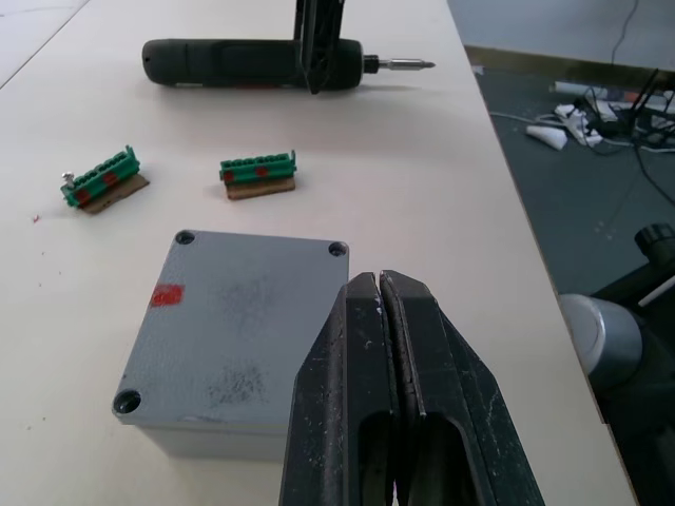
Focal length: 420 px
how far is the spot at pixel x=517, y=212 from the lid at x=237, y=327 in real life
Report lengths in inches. approx 7.5 in
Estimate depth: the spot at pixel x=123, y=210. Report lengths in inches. Roughly 9.1 in.
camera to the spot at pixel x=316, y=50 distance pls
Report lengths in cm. About 26.3 cm from the camera.
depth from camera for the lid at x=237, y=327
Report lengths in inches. I'd estimate 5.3 in.
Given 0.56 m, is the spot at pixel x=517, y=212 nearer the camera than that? Yes.
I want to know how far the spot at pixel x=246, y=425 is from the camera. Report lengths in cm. The depth is 11.7 cm.
